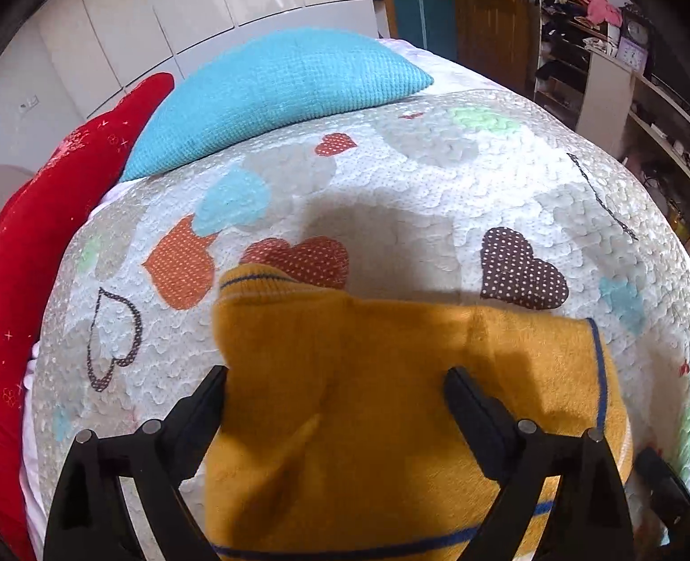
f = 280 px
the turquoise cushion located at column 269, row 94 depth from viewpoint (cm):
26
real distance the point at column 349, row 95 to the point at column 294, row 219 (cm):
19
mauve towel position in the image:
No mauve towel in this image
